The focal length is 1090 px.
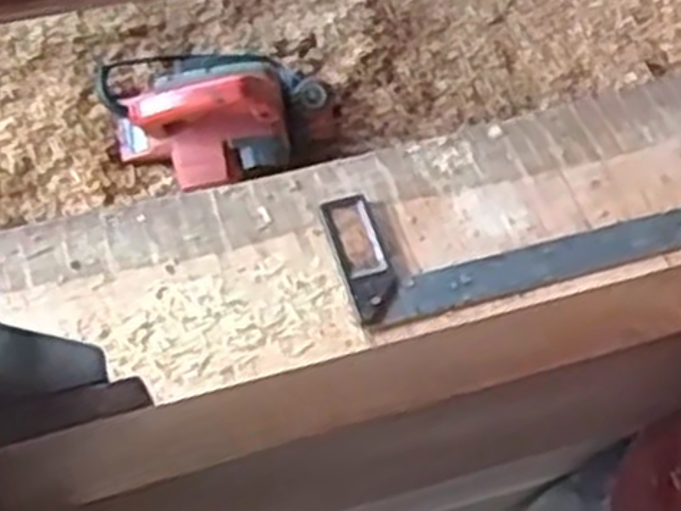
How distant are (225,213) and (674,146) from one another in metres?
0.404

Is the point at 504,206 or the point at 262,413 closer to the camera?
the point at 262,413

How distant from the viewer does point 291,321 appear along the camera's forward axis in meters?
0.878

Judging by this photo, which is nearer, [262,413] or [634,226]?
[262,413]

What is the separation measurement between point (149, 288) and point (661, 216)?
0.435 m

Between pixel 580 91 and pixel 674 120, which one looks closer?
pixel 674 120

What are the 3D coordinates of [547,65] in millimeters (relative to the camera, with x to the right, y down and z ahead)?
(299, -274, 1559)

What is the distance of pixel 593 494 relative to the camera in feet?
1.841

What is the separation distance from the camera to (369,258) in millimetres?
899

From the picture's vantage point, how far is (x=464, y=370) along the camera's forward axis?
1.404 feet

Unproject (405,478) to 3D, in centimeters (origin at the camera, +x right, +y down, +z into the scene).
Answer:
(2.8, 9.6, 48.4)

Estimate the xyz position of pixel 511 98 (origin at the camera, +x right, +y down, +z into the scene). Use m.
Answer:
(0.240, -0.220, 1.518)

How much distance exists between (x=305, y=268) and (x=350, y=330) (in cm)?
6.9

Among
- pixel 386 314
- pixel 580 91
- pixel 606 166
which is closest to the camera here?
pixel 386 314

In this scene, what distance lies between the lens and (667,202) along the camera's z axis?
3.099ft

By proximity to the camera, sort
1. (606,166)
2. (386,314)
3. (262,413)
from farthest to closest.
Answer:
(606,166) > (386,314) > (262,413)

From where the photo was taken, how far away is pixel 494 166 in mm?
962

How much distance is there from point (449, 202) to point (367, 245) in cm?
8.7

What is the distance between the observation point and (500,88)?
1512 millimetres

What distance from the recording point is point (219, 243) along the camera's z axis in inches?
36.34

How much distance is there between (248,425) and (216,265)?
0.499 meters

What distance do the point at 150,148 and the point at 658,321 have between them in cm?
96.9

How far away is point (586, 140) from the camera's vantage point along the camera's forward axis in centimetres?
98.1
